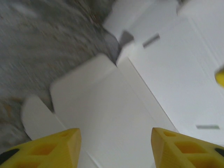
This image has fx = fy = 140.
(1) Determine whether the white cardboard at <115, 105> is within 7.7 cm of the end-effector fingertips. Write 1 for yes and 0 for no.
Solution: 0
